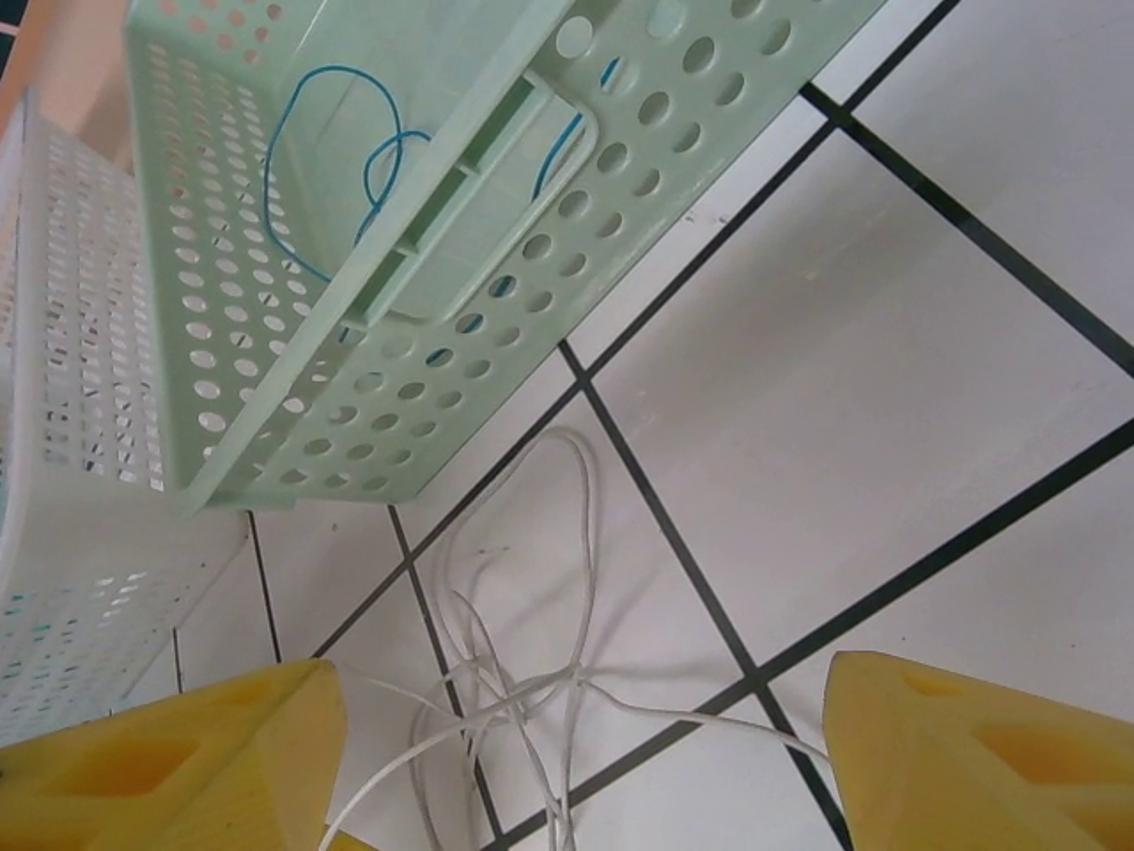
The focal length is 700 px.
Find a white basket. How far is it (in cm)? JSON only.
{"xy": [103, 571], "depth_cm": 29.3}
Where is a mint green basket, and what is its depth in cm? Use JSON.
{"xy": [341, 389], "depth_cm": 19.5}
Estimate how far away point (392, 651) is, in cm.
25.8
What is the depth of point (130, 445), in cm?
31.0
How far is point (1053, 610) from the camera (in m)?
0.130
